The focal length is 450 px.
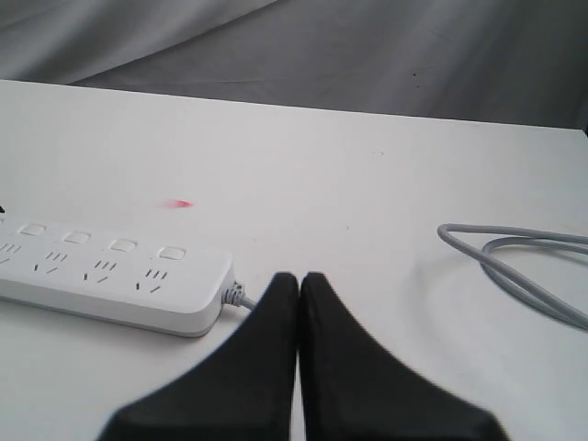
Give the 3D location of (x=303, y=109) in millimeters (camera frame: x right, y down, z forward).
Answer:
(16, -137, 677)

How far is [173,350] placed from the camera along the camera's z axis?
315 millimetres

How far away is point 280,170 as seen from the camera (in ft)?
1.72

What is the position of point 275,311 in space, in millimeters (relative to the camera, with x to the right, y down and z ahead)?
(-4, 23, 93)

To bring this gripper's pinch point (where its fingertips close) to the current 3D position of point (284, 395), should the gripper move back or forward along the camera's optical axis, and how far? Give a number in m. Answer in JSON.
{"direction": "back", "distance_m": 0.058}

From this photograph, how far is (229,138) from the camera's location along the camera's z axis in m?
0.59

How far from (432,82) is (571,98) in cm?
33.7

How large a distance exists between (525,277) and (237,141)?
0.36 meters

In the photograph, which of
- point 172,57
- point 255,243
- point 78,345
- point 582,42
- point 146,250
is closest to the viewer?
point 78,345

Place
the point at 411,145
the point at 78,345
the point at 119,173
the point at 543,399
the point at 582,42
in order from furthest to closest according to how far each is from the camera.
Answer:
1. the point at 582,42
2. the point at 411,145
3. the point at 119,173
4. the point at 78,345
5. the point at 543,399

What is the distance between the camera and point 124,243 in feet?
1.19

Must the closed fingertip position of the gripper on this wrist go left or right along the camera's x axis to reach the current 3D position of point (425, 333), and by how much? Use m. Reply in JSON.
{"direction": "right", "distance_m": 0.096}

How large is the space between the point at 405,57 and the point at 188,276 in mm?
994

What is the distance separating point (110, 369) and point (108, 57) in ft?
3.81

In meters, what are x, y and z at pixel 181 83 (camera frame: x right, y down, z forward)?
(-0.315, -0.334, 1.286)

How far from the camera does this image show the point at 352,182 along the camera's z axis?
0.51 m

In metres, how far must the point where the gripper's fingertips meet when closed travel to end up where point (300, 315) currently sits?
0.02

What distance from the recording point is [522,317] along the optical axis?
349mm

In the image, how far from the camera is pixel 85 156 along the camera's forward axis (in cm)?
54.2

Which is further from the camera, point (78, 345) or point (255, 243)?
point (255, 243)

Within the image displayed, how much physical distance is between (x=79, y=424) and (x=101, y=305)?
7.5cm

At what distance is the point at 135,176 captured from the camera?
50.6 cm

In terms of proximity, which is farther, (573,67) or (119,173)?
(573,67)

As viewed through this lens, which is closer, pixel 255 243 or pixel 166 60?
pixel 255 243

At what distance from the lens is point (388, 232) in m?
0.43

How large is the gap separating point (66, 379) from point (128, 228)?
161 mm

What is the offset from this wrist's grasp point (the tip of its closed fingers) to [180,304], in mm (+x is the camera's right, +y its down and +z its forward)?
(-78, 36, 188)
